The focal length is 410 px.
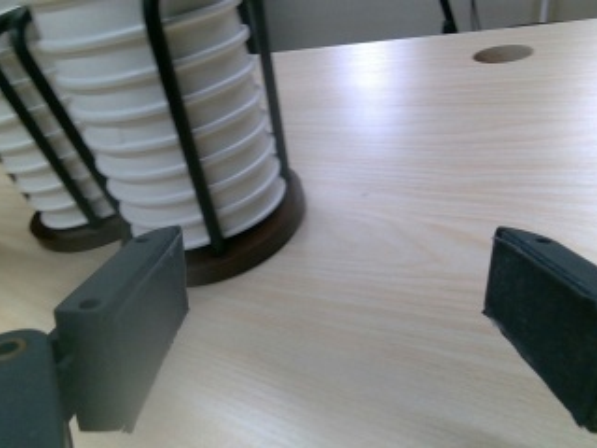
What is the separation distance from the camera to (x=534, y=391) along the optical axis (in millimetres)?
126

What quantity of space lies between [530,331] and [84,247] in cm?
25.0

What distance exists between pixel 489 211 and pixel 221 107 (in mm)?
136

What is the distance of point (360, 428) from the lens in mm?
130

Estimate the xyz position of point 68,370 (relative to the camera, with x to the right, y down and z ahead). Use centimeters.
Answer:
(-3.9, 2.5, 6.8)

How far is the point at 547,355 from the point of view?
0.073 meters

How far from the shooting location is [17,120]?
0.692 ft

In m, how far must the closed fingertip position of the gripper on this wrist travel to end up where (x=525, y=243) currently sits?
0.048

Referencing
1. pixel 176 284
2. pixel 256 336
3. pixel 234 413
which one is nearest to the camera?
pixel 176 284

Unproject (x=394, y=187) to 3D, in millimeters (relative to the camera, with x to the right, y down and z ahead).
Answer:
(55, -21, 234)

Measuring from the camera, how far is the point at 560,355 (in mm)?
69

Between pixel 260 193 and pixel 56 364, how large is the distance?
0.461ft

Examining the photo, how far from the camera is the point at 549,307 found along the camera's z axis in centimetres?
7.1

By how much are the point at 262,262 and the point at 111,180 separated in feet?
0.275

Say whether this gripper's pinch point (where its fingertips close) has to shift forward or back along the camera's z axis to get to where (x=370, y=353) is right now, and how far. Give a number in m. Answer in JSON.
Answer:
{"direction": "forward", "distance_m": 0.038}

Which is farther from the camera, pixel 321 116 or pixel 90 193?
pixel 321 116

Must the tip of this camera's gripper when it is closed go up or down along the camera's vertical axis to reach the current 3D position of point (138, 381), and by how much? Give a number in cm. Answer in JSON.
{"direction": "down", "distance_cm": 2.4}

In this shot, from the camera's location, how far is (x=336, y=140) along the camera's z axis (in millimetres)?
297

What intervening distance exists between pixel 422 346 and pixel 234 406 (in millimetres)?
72

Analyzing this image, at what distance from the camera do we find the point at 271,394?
0.480 ft

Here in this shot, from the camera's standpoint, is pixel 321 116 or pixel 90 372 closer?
pixel 90 372

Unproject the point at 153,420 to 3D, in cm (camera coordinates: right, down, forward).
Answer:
(-5.3, 7.2, 14.8)

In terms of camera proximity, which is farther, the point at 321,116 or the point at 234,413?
the point at 321,116

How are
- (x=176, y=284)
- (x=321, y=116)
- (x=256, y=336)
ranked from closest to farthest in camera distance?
(x=176, y=284) → (x=256, y=336) → (x=321, y=116)

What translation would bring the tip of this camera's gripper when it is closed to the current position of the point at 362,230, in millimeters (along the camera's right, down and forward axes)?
(23, -3, 96)

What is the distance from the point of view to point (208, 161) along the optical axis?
0.177m

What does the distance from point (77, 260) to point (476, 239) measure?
22.6 cm
